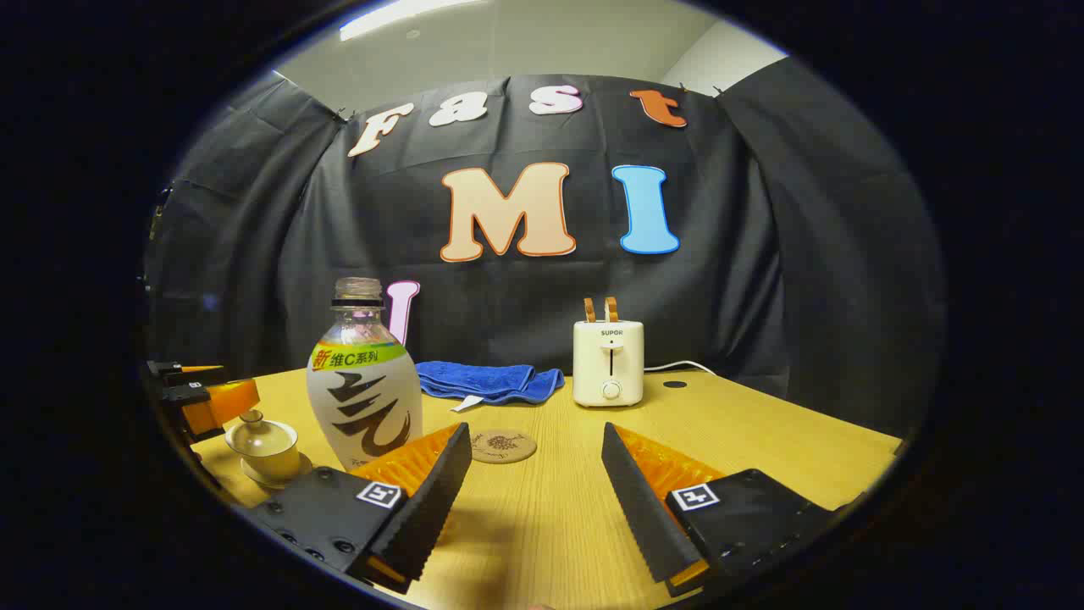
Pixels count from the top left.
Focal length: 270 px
Q: Could you tell me the width of the cream toaster? Round it.
A: 10 centimeters.
Q: need distance the bottle at (364,389) to the folded blue towel at (487,379)
Round it.
A: 40 centimeters.
Q: Which would the camera see as farther away: the folded blue towel or the bottle?
A: The folded blue towel.
Q: Estimate how far from the lens the cream toaster is. Round it.
A: 35 centimeters.
